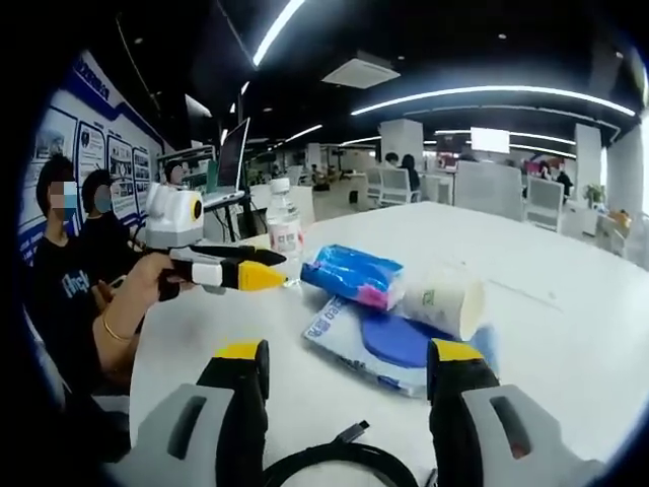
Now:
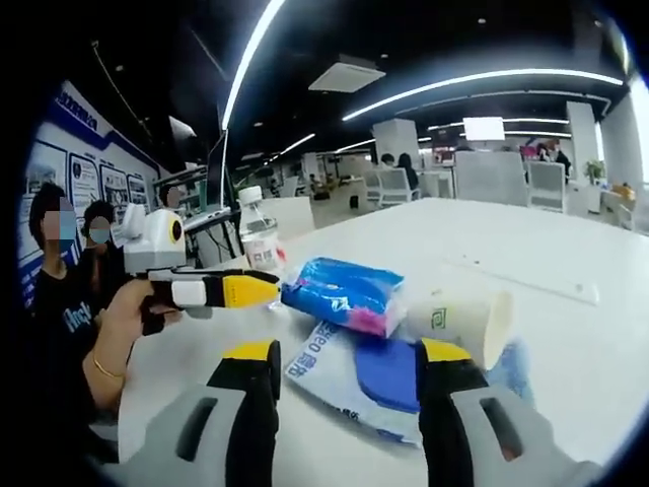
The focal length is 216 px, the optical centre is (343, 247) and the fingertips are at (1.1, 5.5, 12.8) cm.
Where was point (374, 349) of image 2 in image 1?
[377, 319]
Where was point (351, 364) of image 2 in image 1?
[358, 329]
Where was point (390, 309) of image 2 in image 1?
[391, 290]
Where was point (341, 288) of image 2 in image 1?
[351, 271]
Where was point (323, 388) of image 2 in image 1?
[336, 345]
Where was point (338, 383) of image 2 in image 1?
[347, 342]
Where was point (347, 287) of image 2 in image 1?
[357, 270]
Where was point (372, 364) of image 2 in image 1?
[375, 330]
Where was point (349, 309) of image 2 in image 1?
[358, 287]
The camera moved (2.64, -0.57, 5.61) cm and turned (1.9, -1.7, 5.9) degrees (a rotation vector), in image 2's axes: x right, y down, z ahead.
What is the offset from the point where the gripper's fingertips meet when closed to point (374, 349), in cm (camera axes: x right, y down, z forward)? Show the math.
Same point in image 1: (377, 319)
Lens distortion: too large to triangulate
Depth by eye: about 18.4 cm
Right of the camera: about 2.9 cm
Down from the camera: about 9.5 cm
From the fingertips = (right, down, depth) - fingertips = (2.9, 9.5, 18.4) - (1.1, 5.5, 12.8) = (1.8, 4.0, 5.6) cm
Between the fingers? no
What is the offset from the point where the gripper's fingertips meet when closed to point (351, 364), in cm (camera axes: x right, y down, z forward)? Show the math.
Same point in image 1: (358, 329)
Lens distortion: too large to triangulate
Depth by eye: about 17.5 cm
Right of the camera: about 0.7 cm
Down from the camera: about 10.6 cm
From the fingertips = (right, down, depth) - fingertips = (0.7, 10.6, 17.5) - (1.1, 5.5, 12.8) = (-0.4, 5.1, 4.7) cm
Between the fingers? no
